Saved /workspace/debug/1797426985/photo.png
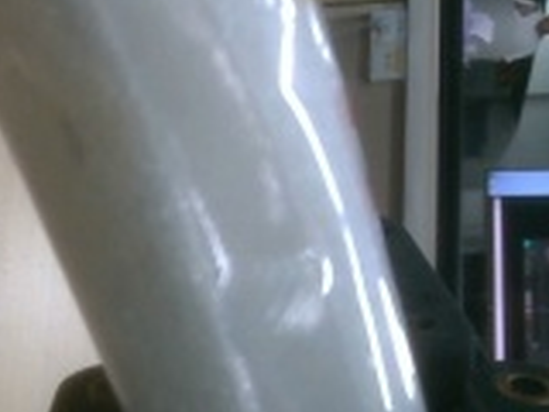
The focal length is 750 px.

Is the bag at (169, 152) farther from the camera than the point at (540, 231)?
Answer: No
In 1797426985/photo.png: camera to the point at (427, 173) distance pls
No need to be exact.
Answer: It's roughly 116 cm from the lens.
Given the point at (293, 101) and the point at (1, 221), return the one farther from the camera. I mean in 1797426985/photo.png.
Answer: The point at (1, 221), I'd say.
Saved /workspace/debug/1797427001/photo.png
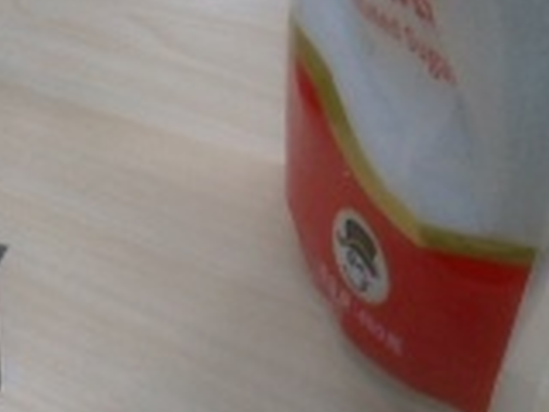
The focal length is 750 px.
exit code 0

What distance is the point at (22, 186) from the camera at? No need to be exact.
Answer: The point at (22, 186) sits about 25 cm away.
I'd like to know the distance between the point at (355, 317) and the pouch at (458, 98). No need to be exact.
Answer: Somewhere around 7 cm.
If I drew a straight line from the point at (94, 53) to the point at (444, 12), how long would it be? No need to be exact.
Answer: Roughly 23 cm.
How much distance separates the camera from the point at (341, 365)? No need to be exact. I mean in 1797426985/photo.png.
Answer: The camera is 6 cm from the point at (341, 365).
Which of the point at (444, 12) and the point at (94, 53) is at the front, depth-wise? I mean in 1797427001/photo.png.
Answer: Looks like the point at (444, 12).
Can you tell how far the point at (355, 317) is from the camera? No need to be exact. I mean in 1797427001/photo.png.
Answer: 18 cm.
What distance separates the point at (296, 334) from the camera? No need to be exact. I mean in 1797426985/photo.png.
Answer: 6 cm from the camera.
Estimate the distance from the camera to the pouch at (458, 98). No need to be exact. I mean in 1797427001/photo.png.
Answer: Looks like 13 cm.
